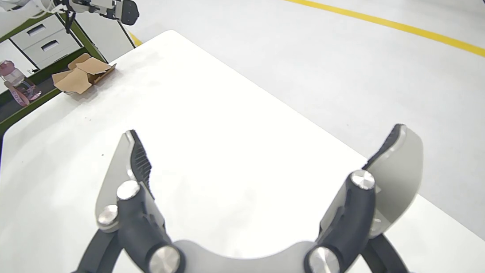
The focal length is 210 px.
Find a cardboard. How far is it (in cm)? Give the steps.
Position in the image: (87, 71)
Edges: (59, 89), (101, 60)
Size in pixels = √((101 - 59)² + (89 - 60)²) = 51 px
True size ≈ 13.5 cm
Depth = focal length × true size / size in pixels = 210 × 13.5 / 51 = 55.6 cm
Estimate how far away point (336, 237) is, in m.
0.06
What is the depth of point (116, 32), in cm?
150.5
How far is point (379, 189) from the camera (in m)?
0.07
